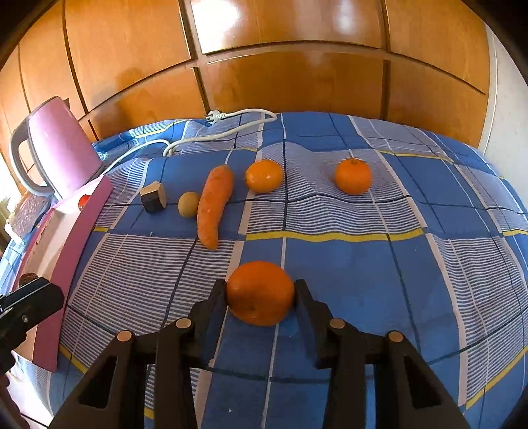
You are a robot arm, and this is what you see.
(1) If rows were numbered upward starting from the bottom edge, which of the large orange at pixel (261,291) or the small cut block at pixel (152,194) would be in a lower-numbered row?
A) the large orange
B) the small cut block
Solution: A
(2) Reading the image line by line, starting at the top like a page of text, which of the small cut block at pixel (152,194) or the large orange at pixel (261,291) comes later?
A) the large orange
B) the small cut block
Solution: A
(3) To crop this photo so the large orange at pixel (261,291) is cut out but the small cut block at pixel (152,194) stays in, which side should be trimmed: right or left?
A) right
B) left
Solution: A
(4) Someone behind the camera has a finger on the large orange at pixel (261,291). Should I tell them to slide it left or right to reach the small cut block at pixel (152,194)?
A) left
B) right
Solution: A
